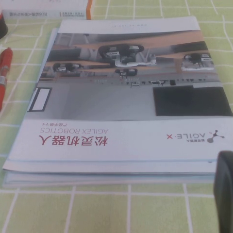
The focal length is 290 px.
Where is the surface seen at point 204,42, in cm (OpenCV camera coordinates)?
(12.0, -10.0, 39.9)

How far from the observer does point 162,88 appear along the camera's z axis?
332 millimetres

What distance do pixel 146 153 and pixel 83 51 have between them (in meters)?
0.19

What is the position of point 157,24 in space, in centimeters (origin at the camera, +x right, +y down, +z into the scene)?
(6.2, -14.1, 44.9)

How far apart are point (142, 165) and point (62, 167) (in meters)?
0.07

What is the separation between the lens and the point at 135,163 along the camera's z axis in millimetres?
260

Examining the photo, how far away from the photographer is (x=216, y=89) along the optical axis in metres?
0.32

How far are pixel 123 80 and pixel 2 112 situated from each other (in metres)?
0.14

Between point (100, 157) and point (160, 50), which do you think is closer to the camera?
point (100, 157)

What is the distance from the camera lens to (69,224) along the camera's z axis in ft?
0.75

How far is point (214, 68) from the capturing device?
13.97 inches

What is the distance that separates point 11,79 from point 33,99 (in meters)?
0.07

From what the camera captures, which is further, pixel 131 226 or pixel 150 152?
pixel 150 152

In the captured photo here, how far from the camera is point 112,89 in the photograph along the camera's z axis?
1.097ft

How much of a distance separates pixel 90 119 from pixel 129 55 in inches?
5.10

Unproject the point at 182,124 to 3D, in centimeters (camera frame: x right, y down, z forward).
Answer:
(6.5, 0.8, 28.9)

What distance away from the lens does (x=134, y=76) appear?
0.35 m

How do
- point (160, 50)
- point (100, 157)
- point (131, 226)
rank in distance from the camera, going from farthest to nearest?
point (160, 50)
point (100, 157)
point (131, 226)

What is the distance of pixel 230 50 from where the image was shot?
411mm

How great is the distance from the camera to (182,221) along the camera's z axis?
0.740 ft

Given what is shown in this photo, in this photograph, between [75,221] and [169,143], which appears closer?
[75,221]

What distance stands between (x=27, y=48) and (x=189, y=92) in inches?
9.62

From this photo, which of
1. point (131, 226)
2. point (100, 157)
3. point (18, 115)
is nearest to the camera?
point (131, 226)
